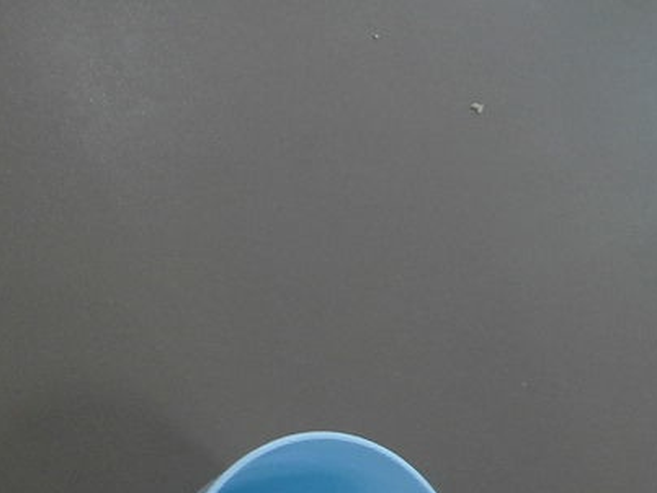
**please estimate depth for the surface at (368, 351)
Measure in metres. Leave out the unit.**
0.295

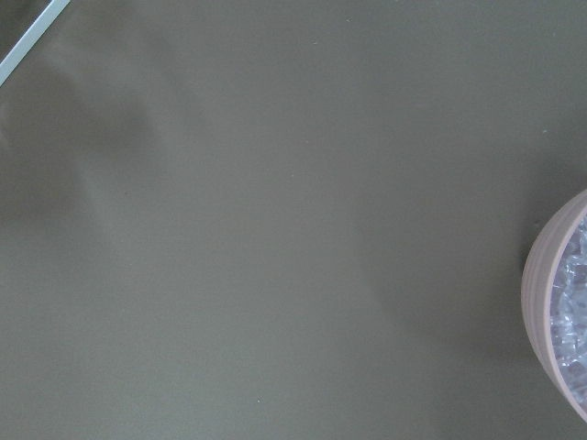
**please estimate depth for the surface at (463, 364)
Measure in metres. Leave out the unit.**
0.357

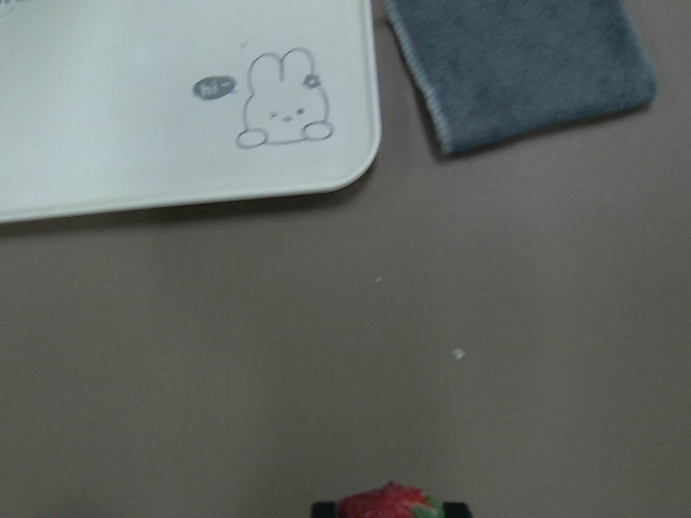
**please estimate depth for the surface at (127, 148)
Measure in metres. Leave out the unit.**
0.320

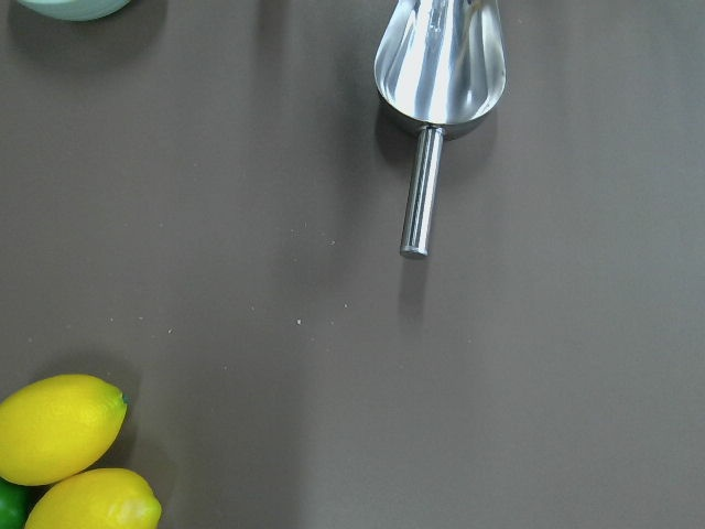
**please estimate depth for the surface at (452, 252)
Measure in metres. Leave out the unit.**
0.390

